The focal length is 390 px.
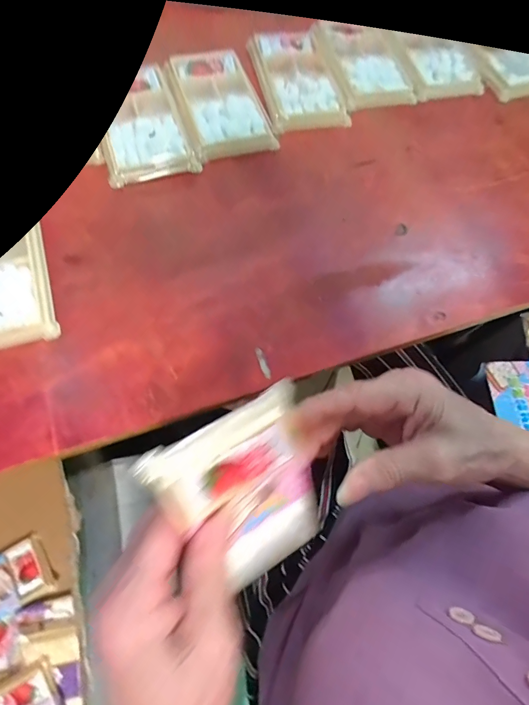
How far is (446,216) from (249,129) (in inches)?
7.79

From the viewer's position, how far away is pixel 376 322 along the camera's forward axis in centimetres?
30.9

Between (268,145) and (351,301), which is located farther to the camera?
(268,145)

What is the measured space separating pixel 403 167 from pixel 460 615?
34.8 centimetres

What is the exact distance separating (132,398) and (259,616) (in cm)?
24.9

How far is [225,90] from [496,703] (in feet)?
1.55

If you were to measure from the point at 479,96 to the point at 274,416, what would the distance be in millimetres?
436

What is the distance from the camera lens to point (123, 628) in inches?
6.47

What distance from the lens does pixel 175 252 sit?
325mm

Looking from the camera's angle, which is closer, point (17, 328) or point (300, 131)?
point (17, 328)

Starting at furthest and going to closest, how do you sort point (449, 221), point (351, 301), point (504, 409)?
point (504, 409) → point (449, 221) → point (351, 301)

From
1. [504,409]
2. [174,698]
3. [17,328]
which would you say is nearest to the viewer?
[174,698]

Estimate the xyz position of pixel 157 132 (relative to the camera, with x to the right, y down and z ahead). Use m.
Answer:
(-0.096, -0.199, 0.350)

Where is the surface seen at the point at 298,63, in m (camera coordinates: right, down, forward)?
(0.035, -0.299, 0.401)

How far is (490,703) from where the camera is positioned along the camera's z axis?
163 mm

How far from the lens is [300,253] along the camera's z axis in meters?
0.32

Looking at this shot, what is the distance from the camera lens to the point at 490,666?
0.18 m

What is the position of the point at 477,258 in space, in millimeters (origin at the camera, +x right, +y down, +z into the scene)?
(187, -83, 342)

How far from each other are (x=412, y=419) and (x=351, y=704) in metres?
0.14

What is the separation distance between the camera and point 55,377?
0.877 ft

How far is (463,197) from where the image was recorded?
1.208 feet

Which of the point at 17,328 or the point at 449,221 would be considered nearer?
the point at 17,328

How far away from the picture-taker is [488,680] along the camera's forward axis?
172 mm
